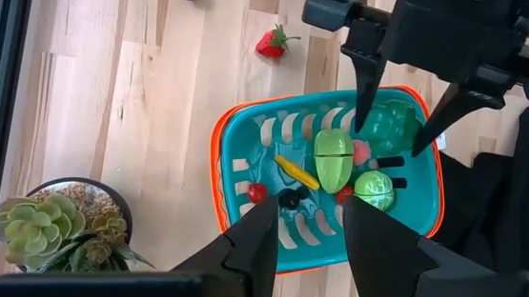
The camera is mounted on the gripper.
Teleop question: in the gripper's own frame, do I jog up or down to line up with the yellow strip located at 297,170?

down

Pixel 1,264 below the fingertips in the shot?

yes

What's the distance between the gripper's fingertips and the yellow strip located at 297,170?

roughly 0.269 metres

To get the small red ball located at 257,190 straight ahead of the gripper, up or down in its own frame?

down

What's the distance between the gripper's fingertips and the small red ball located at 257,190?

roughly 0.259 metres

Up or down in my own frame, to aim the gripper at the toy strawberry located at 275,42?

up

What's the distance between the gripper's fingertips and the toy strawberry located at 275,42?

roughly 0.301 metres

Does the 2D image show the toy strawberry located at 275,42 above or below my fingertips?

above

